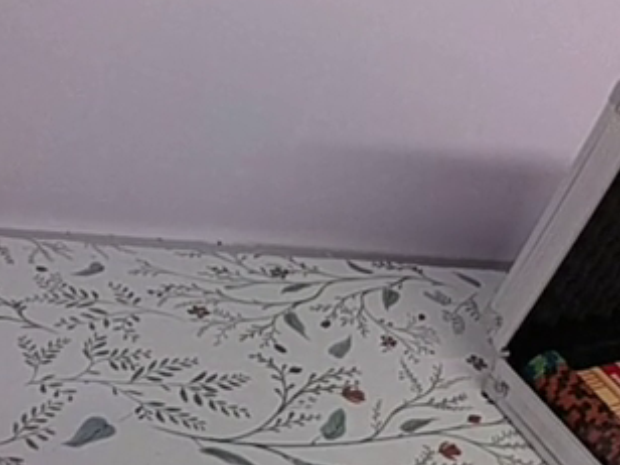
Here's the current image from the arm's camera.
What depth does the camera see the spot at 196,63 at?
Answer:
The spot at 196,63 sits about 52.5 centimetres away.
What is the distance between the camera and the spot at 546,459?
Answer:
42.1 centimetres or so.
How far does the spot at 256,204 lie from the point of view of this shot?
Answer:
60.2 centimetres from the camera.
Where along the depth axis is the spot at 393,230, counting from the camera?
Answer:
Around 64.8 centimetres.
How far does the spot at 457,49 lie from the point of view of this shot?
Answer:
56.8 centimetres from the camera.
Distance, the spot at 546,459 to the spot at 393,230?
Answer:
Looks like 28.5 centimetres.
